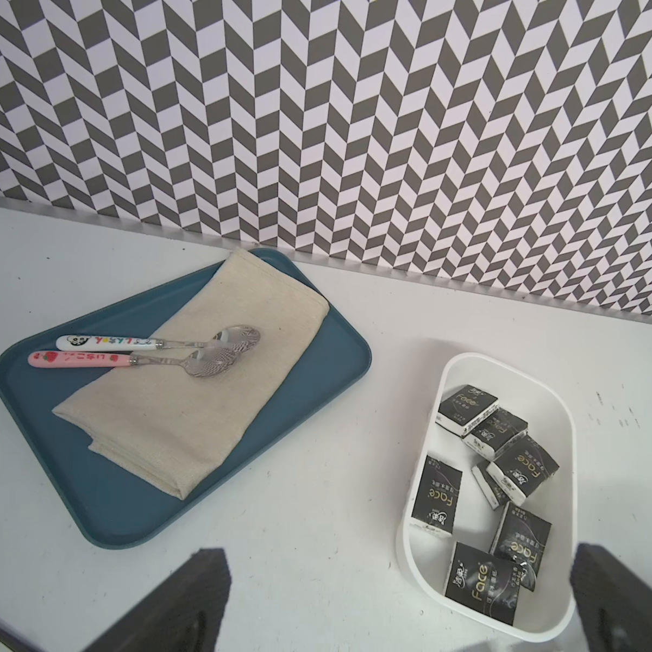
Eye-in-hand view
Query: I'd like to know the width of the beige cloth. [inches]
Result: 5.9 in.
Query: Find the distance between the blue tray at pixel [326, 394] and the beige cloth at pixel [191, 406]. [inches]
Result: 5.6 in.
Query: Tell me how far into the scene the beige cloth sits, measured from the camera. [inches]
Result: 14.6 in.
